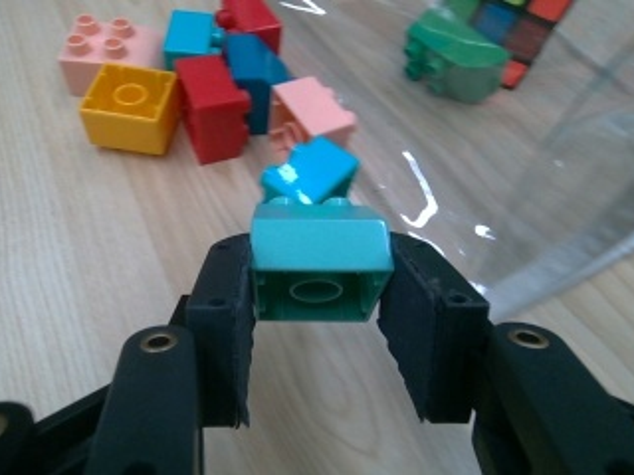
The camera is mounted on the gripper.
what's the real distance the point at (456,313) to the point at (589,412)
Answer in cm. 2.2 centimeters.
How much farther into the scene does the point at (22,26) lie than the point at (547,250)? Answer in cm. 7.2 centimeters.
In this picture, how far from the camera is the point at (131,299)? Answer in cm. 14.7 centimeters.
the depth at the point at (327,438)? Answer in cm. 13.4 centimeters.
